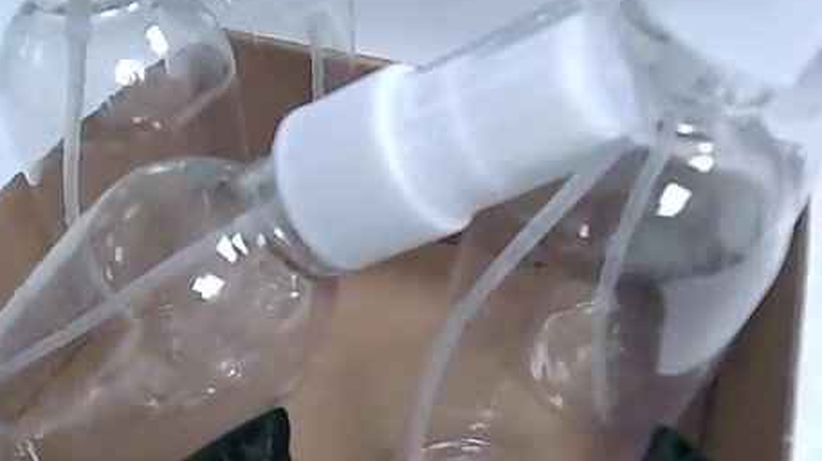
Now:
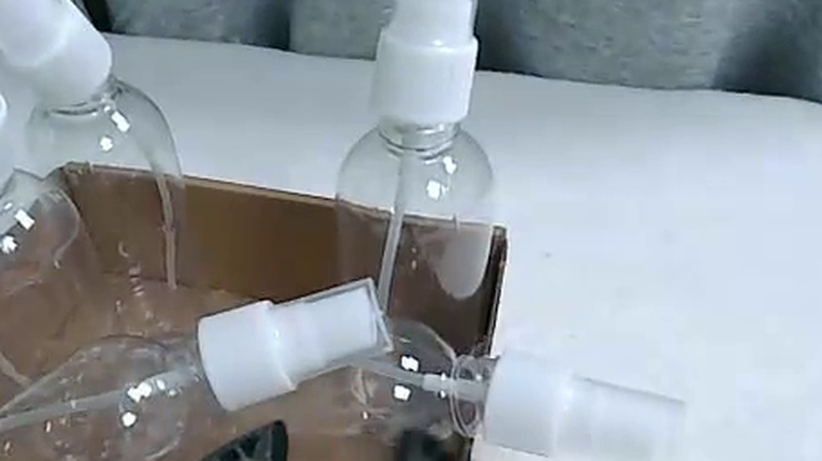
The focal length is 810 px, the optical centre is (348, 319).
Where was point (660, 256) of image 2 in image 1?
out of view
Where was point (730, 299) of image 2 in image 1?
out of view
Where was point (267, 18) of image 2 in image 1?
out of view
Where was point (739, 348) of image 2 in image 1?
out of view
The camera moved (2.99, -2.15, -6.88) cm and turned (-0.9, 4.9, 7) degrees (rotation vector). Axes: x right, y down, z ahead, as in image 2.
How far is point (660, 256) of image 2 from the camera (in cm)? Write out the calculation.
In image 1: out of view, so can't triangulate
Depth by eye ~ 30.9 cm
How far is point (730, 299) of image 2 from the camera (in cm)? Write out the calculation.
In image 1: out of view, so can't triangulate
Depth by eye ~ 29.5 cm
